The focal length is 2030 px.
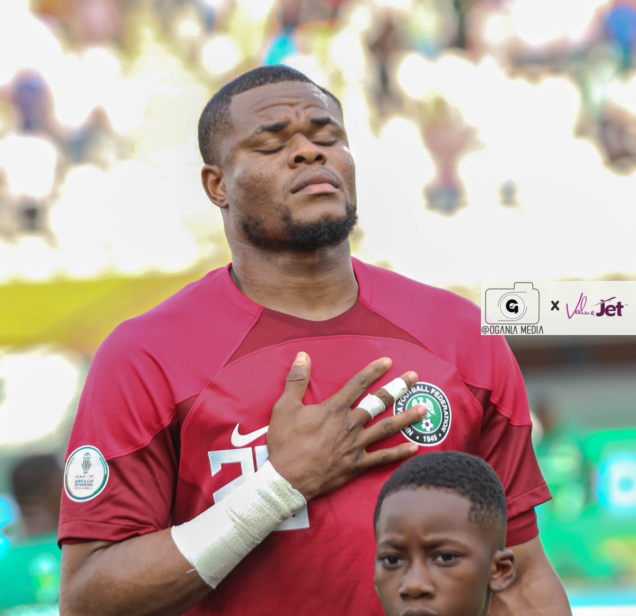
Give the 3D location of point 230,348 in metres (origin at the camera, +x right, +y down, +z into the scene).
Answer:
(-0.17, 0.08, 4.05)

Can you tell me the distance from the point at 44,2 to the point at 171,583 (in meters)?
6.69

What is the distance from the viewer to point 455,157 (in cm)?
1007

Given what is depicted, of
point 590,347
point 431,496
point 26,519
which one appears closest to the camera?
point 431,496

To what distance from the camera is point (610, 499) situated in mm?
9492

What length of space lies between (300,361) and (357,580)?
0.46 meters

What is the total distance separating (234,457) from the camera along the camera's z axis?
383 cm

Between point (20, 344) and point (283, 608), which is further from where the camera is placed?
point (20, 344)

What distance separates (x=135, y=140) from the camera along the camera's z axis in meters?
9.87

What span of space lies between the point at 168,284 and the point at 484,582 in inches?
256

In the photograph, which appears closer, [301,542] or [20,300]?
[301,542]

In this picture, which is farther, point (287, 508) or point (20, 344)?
point (20, 344)

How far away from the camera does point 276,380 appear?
3971 mm

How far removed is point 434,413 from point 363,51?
20.5 ft

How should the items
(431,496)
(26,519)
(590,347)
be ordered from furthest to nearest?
1. (590,347)
2. (26,519)
3. (431,496)

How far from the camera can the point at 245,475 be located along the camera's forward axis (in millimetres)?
3797

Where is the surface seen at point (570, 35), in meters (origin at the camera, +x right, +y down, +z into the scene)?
(1.25, -1.36, 10.09)

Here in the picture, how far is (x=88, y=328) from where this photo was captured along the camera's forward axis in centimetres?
948

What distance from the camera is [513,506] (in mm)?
3975

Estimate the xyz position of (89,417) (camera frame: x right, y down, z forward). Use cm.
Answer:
(-44, 21, 393)

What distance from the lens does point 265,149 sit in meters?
4.29

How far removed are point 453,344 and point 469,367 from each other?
78 millimetres

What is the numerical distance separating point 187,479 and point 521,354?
8.25 m
